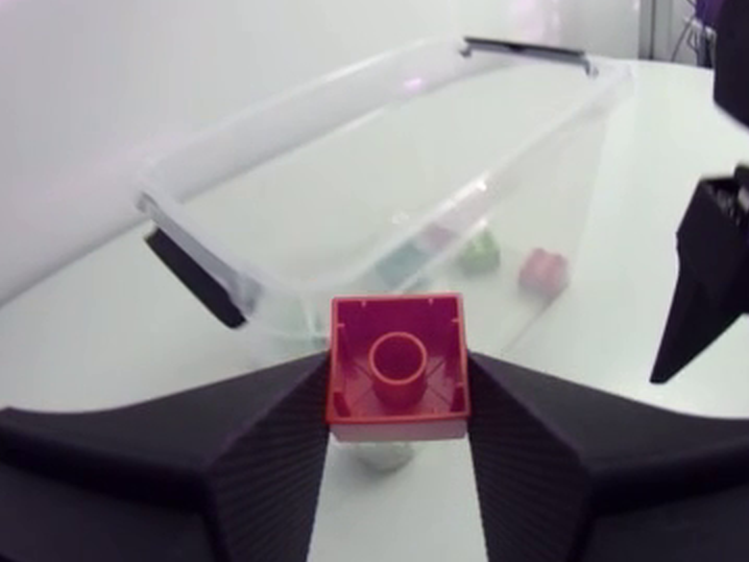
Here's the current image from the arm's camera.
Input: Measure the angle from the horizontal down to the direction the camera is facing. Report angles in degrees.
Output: 40
